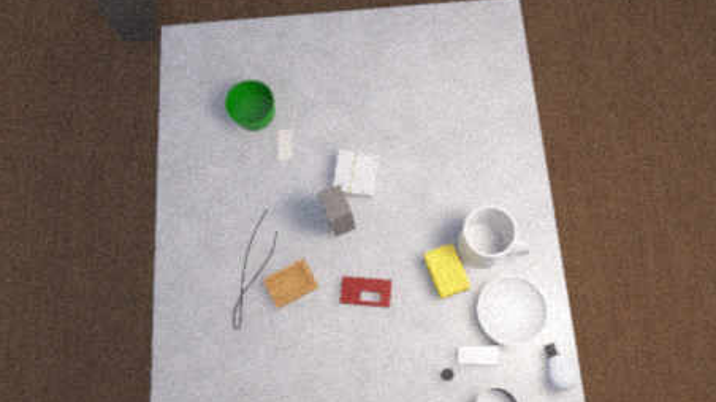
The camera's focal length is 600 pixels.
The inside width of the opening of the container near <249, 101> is 94 mm.
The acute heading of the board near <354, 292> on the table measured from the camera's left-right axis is 6°.
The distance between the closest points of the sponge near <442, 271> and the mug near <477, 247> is 10 mm.
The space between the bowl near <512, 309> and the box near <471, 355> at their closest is 11 mm.
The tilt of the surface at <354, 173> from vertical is 90°.
